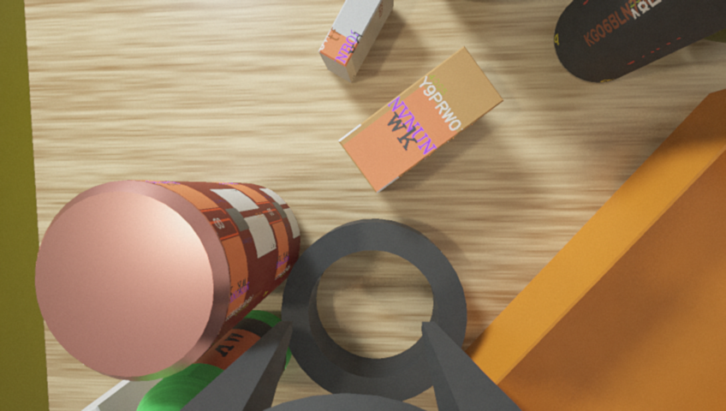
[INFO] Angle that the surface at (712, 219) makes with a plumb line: 90°
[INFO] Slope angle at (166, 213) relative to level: 0°
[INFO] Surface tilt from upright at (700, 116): 0°
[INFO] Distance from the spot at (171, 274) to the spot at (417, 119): 5.0 inches
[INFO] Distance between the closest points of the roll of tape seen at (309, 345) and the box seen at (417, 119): 0.7 inches
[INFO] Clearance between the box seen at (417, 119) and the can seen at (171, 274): 2.0 inches
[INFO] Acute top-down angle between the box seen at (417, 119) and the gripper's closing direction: 36°
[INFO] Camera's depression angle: 85°
